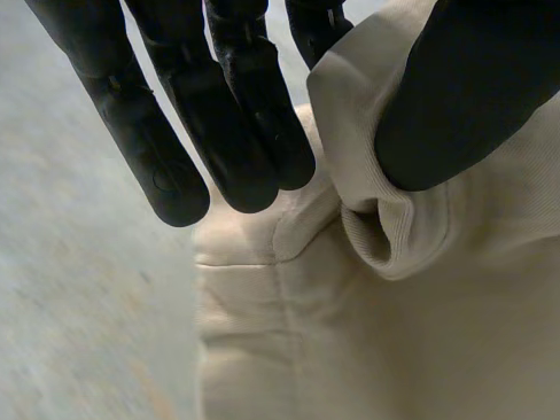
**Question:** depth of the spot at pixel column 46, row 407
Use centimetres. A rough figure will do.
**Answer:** Close to 57 cm.

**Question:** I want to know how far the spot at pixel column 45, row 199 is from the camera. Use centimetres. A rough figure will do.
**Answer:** That's 69 cm.

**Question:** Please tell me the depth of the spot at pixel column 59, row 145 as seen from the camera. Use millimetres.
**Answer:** Maybe 731 mm.

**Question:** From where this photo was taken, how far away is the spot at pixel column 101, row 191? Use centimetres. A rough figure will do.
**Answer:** It's 69 cm away.

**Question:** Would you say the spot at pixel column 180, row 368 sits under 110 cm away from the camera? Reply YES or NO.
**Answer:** YES.

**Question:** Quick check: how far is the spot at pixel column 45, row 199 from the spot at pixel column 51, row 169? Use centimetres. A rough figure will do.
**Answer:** Around 5 cm, point to point.

